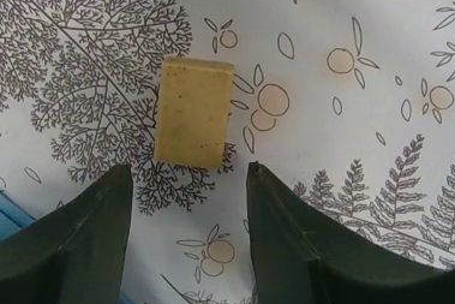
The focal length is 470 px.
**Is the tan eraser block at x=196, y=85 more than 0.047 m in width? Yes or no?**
no

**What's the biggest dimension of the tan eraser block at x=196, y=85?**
about 0.033 m

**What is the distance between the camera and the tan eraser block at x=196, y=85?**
about 0.142 m

